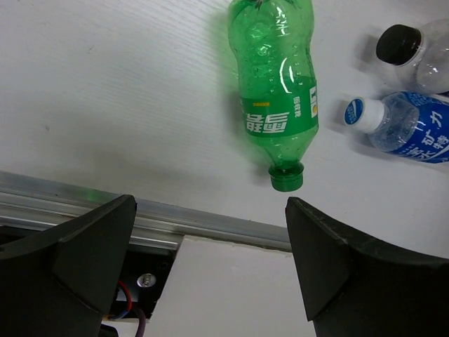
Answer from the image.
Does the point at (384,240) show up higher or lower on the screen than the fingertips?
lower

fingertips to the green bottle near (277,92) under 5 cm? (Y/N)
N

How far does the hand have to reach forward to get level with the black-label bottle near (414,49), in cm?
14.1

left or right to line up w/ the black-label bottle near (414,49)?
right

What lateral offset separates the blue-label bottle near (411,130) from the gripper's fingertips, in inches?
right by 7.0

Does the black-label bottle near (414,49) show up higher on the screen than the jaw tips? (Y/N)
Y

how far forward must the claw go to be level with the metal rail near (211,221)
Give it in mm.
66

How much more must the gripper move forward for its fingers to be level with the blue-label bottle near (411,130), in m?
0.103

